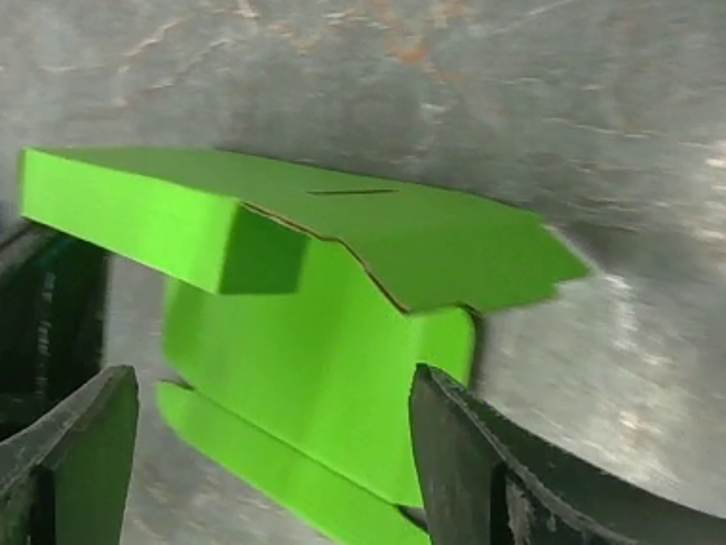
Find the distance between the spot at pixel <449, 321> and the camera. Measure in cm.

22.6 centimeters

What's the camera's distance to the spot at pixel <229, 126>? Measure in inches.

11.7 inches

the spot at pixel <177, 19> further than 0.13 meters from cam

yes

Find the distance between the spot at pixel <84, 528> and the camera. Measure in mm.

103 millimeters

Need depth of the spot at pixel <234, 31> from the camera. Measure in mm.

290 millimeters

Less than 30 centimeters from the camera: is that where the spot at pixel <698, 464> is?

yes

